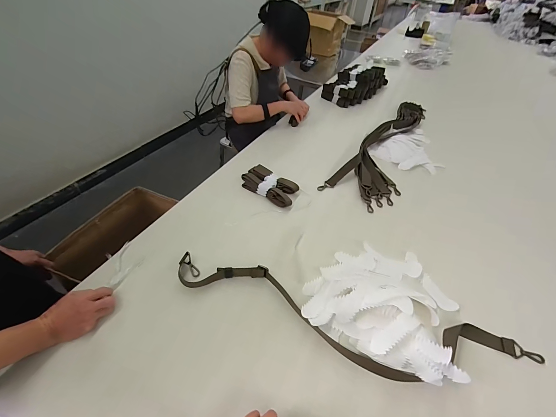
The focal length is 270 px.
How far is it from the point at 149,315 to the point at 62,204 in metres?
1.94

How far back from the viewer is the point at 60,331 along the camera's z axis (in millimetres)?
523

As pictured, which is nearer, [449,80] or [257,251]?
[257,251]

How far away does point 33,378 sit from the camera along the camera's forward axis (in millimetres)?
501

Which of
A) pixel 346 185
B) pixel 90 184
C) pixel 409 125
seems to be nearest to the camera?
pixel 346 185

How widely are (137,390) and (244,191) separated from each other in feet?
1.92

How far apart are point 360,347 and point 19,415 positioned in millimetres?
634

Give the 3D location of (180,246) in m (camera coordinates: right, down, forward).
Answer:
(-0.254, 0.100, 0.704)

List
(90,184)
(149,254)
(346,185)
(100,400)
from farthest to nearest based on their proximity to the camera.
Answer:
(90,184), (346,185), (149,254), (100,400)

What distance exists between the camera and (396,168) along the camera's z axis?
1.12 m

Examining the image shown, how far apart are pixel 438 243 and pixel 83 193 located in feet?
8.02

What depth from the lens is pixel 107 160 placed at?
2.17 metres

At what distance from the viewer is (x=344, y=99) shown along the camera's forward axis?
1533 mm

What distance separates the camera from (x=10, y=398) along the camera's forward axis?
18.95 inches

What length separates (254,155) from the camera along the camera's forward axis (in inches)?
42.53

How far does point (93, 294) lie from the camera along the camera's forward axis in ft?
1.83

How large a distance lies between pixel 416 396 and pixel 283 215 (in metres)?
0.54

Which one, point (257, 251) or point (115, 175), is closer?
point (257, 251)

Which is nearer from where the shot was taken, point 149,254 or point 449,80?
point 149,254

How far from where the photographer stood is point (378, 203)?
0.94 m

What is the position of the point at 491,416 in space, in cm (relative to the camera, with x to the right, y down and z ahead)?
(39.9, 38.9, 50.3)

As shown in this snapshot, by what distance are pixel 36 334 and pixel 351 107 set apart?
1.61 meters

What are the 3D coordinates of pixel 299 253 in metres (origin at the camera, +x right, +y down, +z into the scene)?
(0.061, 0.127, 0.758)
